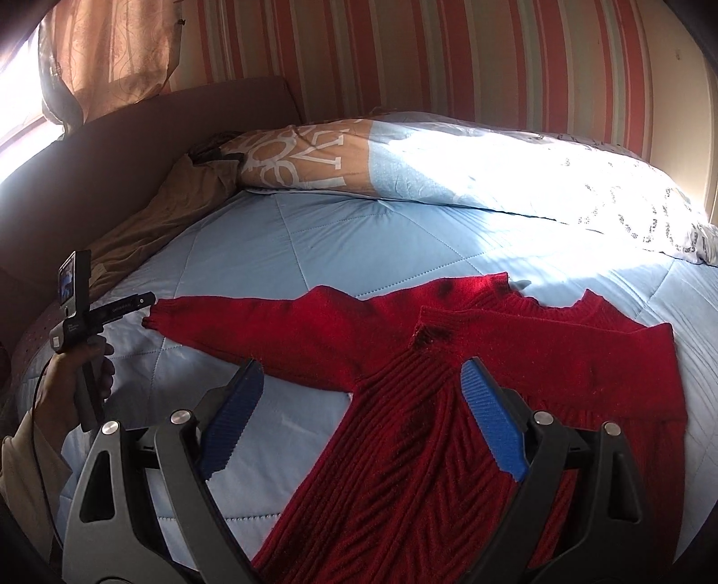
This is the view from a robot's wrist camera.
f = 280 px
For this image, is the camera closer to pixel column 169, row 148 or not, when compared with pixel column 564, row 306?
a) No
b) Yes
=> a
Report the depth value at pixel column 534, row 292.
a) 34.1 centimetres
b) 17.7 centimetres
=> a
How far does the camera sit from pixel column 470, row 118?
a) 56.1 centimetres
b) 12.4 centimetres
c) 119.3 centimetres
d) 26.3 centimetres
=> c
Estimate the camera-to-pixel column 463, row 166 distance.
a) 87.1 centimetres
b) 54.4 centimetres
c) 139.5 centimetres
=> b
